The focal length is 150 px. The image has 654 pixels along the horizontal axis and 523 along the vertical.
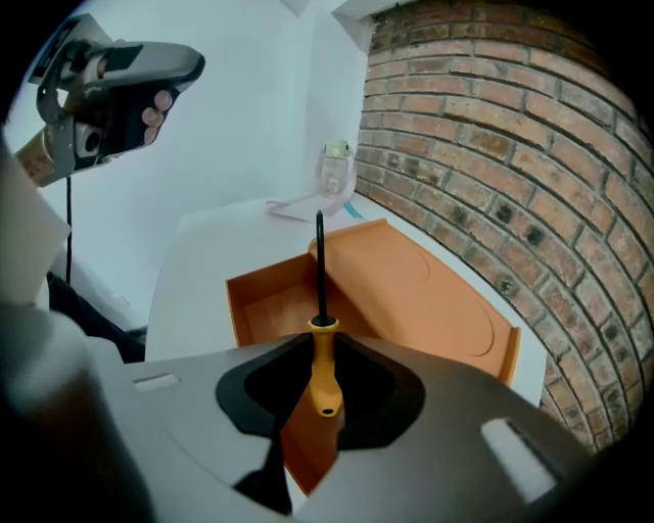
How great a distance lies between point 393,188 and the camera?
43.1 centimetres

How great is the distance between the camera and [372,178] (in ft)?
1.610

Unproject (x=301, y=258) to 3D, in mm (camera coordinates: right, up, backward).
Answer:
(-30, 0, -184)

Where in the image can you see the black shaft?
[319,264]

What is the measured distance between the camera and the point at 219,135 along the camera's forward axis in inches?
12.38

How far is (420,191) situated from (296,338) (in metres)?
0.447

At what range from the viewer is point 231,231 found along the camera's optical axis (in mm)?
321

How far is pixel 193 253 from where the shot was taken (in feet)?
0.846

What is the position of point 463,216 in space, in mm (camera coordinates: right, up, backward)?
(318, 99, -281)

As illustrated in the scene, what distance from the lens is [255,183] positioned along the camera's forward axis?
17.52 inches

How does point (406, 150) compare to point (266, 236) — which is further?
point (406, 150)

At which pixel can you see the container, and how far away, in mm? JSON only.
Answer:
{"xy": [419, 281], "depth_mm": 153}

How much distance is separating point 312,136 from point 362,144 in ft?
0.598

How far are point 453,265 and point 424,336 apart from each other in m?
0.290

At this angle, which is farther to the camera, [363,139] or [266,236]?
[363,139]

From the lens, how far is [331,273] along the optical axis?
0.161 metres

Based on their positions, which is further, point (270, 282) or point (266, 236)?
point (266, 236)

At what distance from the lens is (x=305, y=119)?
1.249 ft

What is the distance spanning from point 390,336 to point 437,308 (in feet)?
0.196

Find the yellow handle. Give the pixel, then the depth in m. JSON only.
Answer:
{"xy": [323, 370], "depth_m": 0.098}
